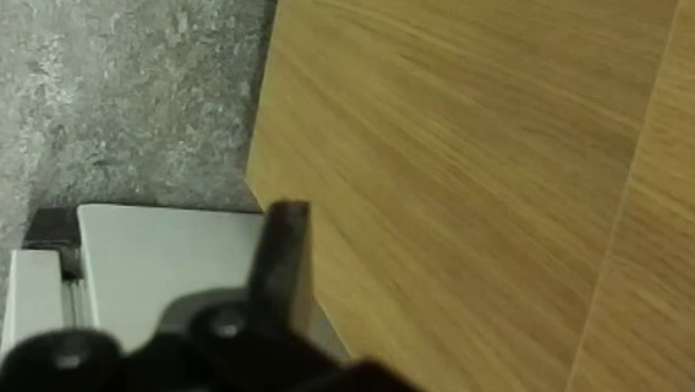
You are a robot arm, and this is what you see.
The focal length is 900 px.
[request] Of the two, the spot at pixel (147, 243) and the spot at pixel (570, 212), which is closest to the camera?
A. the spot at pixel (147, 243) B. the spot at pixel (570, 212)
[reply] B
[request] Estimate the camera's range to the spot at pixel (126, 74).
A. 1.882 m B. 0.889 m
[reply] B
[request] Pick the farther one: the spot at pixel (399, 14) or the spot at pixel (237, 358).
A. the spot at pixel (399, 14) B. the spot at pixel (237, 358)
[reply] A
